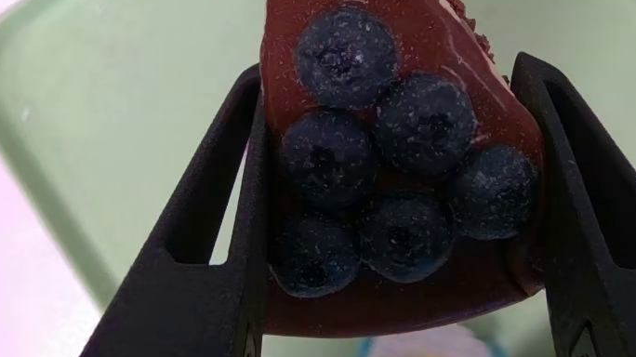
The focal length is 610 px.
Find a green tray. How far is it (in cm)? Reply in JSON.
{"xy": [108, 64], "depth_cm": 26.9}
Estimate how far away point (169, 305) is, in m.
0.08
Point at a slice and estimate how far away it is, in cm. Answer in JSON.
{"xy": [377, 55], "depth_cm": 10.6}
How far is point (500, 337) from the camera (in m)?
0.25
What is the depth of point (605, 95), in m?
0.25
